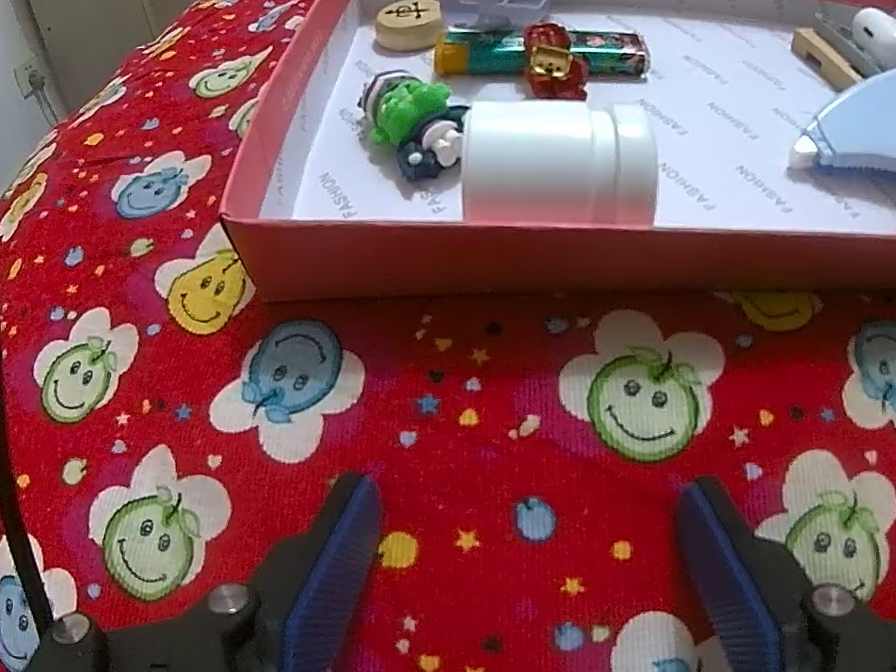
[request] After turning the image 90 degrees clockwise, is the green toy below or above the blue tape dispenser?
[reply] above
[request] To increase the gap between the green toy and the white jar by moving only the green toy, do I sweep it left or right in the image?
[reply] left
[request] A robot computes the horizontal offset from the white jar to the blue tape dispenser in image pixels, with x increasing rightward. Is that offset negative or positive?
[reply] positive
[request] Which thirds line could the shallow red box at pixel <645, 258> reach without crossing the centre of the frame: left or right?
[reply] right
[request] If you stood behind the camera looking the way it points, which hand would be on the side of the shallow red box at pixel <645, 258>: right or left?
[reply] right
